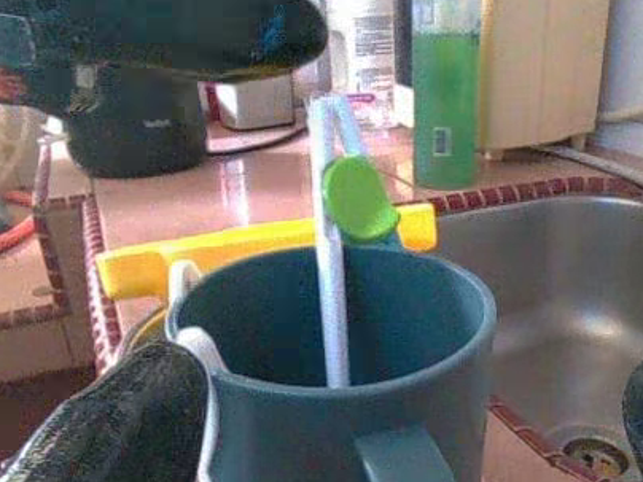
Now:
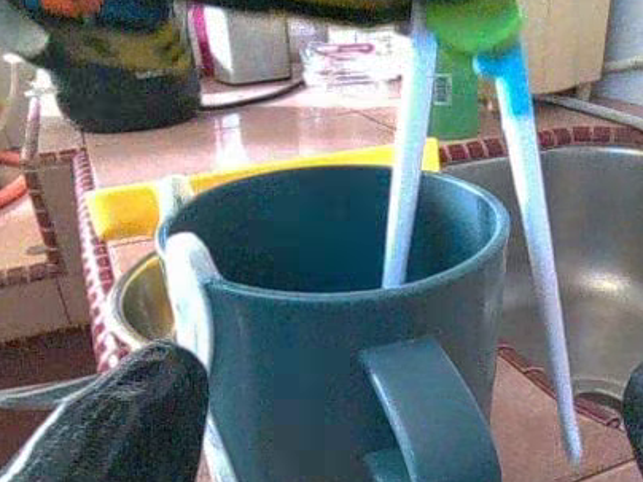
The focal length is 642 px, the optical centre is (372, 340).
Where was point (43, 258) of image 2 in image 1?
[49, 300]
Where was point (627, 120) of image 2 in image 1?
[620, 171]
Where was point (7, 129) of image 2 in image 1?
[18, 169]
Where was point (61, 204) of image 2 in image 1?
[68, 248]
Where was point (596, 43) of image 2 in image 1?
[588, 98]
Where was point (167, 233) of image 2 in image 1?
[177, 321]
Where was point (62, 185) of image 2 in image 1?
[71, 230]
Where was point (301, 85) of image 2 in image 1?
[304, 131]
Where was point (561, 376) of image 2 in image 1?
moved
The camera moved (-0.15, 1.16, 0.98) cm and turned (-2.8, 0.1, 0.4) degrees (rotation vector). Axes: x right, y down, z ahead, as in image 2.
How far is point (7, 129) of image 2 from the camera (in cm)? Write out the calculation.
Match in image 1: (18, 169)
Lens distortion: small
Without the rotation = (18, 169) rotated by (2.8, -0.1, -0.4) degrees = (10, 137)
Disparity in y = 137 - 129 = 8 px, too small to triangulate
Estimated depth: about 91.8 cm
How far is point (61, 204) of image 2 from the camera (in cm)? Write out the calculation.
Match in image 1: (68, 248)
Lens distortion: small
Without the rotation = (68, 248) rotated by (2.8, -0.1, -0.4) degrees = (63, 218)
Disparity in y = 218 - 204 = 14 px
Pixels from centre = 218 - 340 = -122 px
Depth = (focal length * move down - pixels from centre * move ahead) / disparity = (642 * 1.16 - (-122) * 0.98) / 14 = (744.72 - (-119.56)) / 14 = 864.28 / 14 = 61.7 cm
